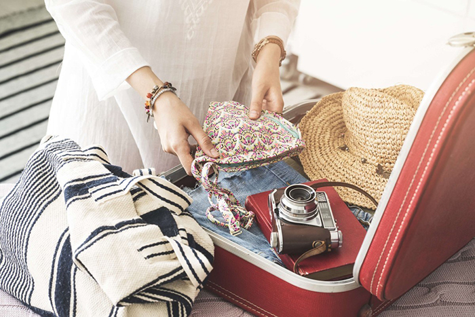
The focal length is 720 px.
Q1. Let's figure out how wide the red book located at (323,260) is. Reply in plain English.
A1. Probably around 0.14 m.

Q2. Depth reading at the straw hat located at (357,138)? Reply in plain English.
A2. Close to 1.40 m.

Q3. The red book located at (323,260), length end to end? Reply in plain English.
A3. Approximately 0.20 m.

Q4. Quick check: width of the floral pouch located at (240,154)? Reply in plain English.
A4. Looks like 0.21 m.

Q5. Teleop here, how wide is the vintage camera located at (301,220) so I can set the jaws? Reply in plain English.
A5. I'd say 0.14 m.

Q6. How far does the wrap bracelet located at (155,96) sit from the vintage camera located at (301,220)? Reply in plain English.
A6. Estimated: 0.35 m.

